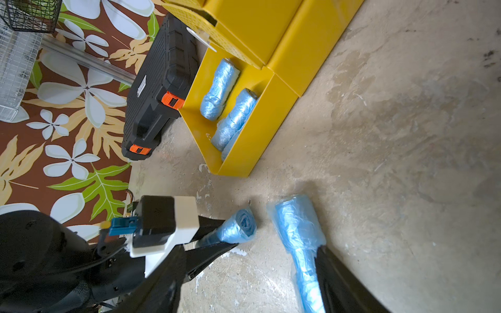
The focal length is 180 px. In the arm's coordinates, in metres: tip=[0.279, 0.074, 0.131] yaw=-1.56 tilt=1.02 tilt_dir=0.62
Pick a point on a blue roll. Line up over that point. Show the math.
Blue roll: pixel (227, 73)
Spot straight below the gripper: (326, 239)
Error right in the picture ~ -0.130 m
Error up in the picture ~ 0.241 m
Picture right, in the arm's axes = (cos(yaw), sin(yaw)) = (cos(-1.56), sin(-1.56)) = (0.011, -1.000)
Picture up, in the arm's axes = (-sin(yaw), cos(yaw)) = (1.000, 0.011)
Move = error right * picture right + error up * picture up = -0.130 * (0.011, -1.000) + 0.241 * (1.000, 0.011) = (0.240, 0.133) m
New position = tip + move = (0.279, 0.074) + (0.240, 0.133) = (0.519, 0.207) m
Distance to move = sqrt(0.240**2 + 0.133**2) = 0.274 m
Already lined up (within 0.02 m)? 0.274 >= 0.02, so no
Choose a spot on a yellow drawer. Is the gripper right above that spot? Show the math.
Yellow drawer: pixel (277, 99)
Spot straight below the gripper: (326, 239)
Error right in the picture ~ -0.027 m
Error up in the picture ~ 0.142 m
Picture right, in the arm's axes = (cos(yaw), sin(yaw)) = (cos(-1.56), sin(-1.56)) = (0.011, -1.000)
Picture up, in the arm's axes = (-sin(yaw), cos(yaw)) = (1.000, 0.011)
Move = error right * picture right + error up * picture up = -0.027 * (0.011, -1.000) + 0.142 * (1.000, 0.011) = (0.142, 0.029) m
New position = tip + move = (0.279, 0.074) + (0.142, 0.029) = (0.421, 0.103) m
Distance to move = sqrt(0.142**2 + 0.029**2) = 0.145 m
Lined up (within 0.02 m)? 0.145 >= 0.02, so no
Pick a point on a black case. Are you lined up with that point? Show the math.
Black case: pixel (167, 72)
Spot straight below the gripper: (326, 239)
Error right in the picture ~ -0.279 m
Error up in the picture ~ 0.300 m
Picture right, in the arm's axes = (cos(yaw), sin(yaw)) = (cos(-1.56), sin(-1.56)) = (0.011, -1.000)
Picture up, in the arm's axes = (-sin(yaw), cos(yaw)) = (1.000, 0.011)
Move = error right * picture right + error up * picture up = -0.279 * (0.011, -1.000) + 0.300 * (1.000, 0.011) = (0.297, 0.282) m
New position = tip + move = (0.279, 0.074) + (0.297, 0.282) = (0.576, 0.356) m
Distance to move = sqrt(0.297**2 + 0.282**2) = 0.410 m
Lined up (within 0.02 m)? 0.410 >= 0.02, so no
